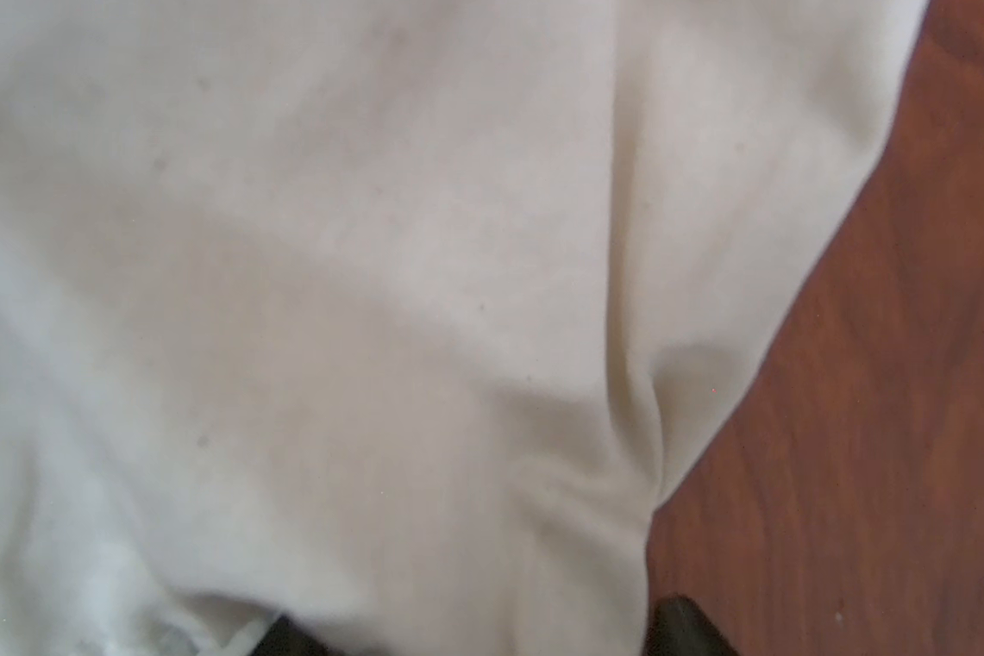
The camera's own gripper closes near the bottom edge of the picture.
1. Find the distance between the cloth at pixel 284,165 and the camera. Answer in cm. Format: JSON
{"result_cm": 9}
2. The cloth at pixel 284,165 on the left side of the tool? Format: JSON
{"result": true}
